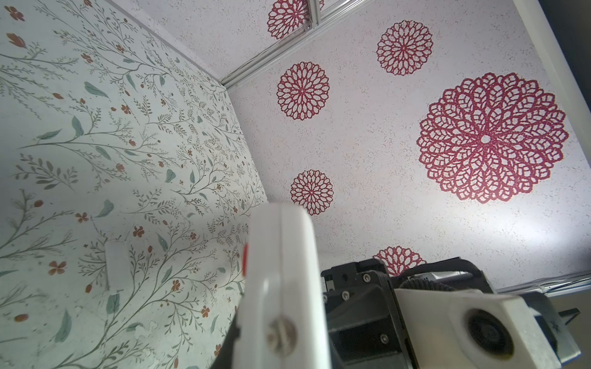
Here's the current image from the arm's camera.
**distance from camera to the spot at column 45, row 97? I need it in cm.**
roughly 25.3 centimetres

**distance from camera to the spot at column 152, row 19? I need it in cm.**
roughly 53.0 centimetres

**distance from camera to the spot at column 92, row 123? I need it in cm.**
roughly 29.5 centimetres

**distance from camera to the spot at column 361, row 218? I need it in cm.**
roughly 78.5 centimetres

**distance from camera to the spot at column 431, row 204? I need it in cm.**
roughly 71.2 centimetres

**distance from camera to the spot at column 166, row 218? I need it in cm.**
roughly 35.3 centimetres

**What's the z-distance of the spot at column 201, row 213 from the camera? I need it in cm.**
roughly 43.4 centimetres

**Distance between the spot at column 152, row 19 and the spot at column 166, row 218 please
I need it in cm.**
roughly 50.1 centimetres

